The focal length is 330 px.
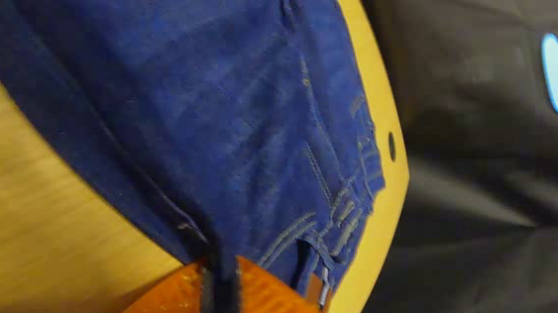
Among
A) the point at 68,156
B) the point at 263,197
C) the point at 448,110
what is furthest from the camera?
the point at 448,110

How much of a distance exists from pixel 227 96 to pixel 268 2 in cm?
10.2

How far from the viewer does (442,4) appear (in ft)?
1.562

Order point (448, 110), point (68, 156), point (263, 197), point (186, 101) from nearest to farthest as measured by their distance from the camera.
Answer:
point (68, 156)
point (186, 101)
point (263, 197)
point (448, 110)

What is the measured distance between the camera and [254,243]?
6.49 inches

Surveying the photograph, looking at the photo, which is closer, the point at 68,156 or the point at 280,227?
the point at 68,156

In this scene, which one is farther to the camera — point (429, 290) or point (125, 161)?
point (429, 290)

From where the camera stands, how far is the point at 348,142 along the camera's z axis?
0.302 metres

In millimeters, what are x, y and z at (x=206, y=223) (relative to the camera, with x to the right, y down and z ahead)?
(-31, 34, 135)

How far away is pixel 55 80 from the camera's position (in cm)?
8.5

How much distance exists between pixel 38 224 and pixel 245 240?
0.102 metres

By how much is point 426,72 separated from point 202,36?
566 millimetres

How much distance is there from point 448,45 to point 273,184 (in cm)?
54.4

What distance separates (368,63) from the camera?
470mm

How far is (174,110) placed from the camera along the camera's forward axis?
128 millimetres

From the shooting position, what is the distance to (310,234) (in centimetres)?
21.3

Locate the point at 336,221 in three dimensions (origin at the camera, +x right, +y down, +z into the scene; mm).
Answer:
(49, 61, 254)

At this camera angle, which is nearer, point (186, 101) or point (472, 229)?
point (186, 101)

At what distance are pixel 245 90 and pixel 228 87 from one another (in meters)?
0.014

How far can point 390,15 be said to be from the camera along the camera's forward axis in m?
0.539

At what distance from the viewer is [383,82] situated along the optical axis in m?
0.555

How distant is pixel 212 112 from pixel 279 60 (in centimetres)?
8.2

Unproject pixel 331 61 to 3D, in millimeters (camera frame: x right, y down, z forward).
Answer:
(54, -102, 293)
